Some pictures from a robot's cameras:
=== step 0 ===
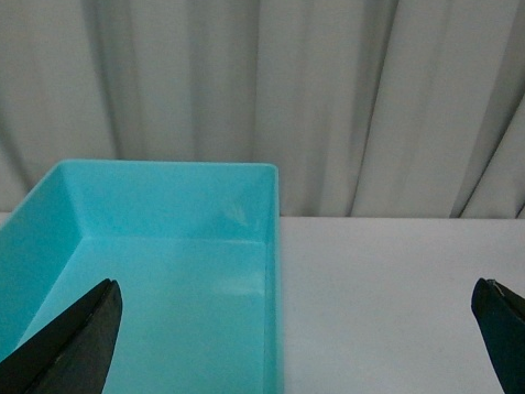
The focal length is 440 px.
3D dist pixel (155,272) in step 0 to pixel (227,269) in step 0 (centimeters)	7.9
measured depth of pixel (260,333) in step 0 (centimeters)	41.4
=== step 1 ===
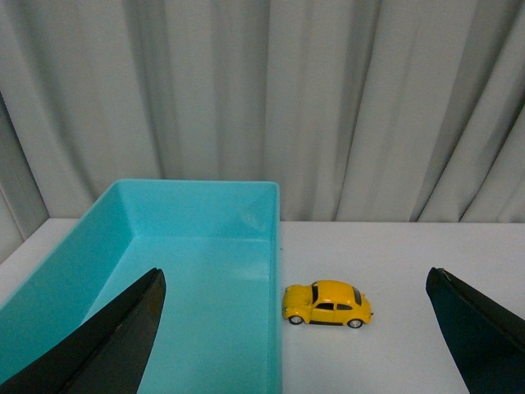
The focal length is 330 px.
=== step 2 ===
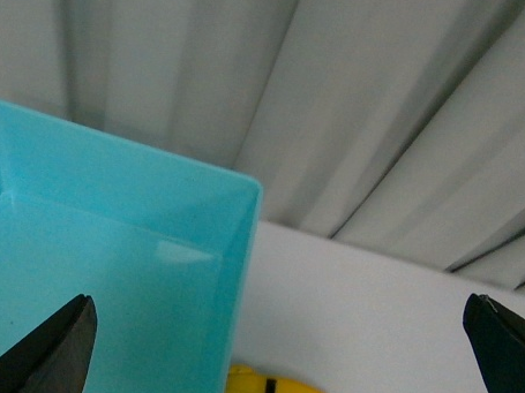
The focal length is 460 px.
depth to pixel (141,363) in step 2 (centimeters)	36.3
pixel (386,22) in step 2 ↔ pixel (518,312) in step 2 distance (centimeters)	38.4
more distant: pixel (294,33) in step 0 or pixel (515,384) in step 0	pixel (294,33) in step 0
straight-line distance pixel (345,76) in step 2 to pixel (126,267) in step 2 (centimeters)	25.2
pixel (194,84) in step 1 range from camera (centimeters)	44.0
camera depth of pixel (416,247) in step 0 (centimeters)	53.9
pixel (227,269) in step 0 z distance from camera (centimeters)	48.9
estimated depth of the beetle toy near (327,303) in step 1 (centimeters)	37.9
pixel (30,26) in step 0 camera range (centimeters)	43.0
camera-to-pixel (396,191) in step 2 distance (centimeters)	42.7
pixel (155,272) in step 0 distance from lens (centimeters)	48.2
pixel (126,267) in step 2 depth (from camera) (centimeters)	41.5
